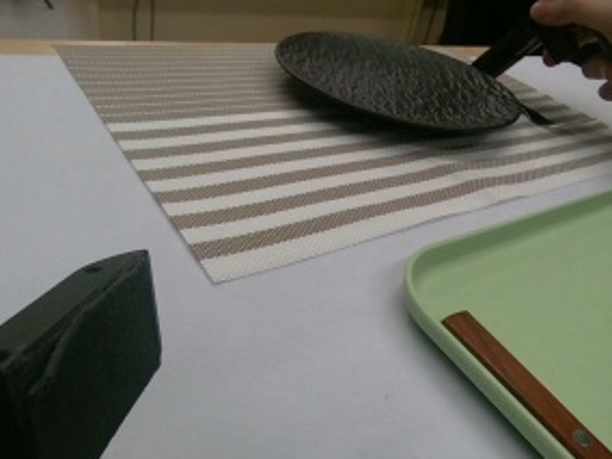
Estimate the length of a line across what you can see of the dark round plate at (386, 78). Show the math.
Real size ≈ 20.3 cm
Opposite edges: (276, 49), (518, 113)
Apparent size = √((518 - 276)² + (113 - 49)²) = 250 px
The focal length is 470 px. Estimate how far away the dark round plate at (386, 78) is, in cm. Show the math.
Depth = focal length × real size / apparent size = 470 × 20.3 / 250 = 38.2 cm
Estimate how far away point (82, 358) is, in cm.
6.5
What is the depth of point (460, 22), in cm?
159.0
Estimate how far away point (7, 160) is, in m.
0.230
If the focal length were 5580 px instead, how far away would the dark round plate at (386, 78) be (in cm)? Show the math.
Depth = focal length × real size / apparent size = 5580 × 20.3 / 250 = 453.1 cm
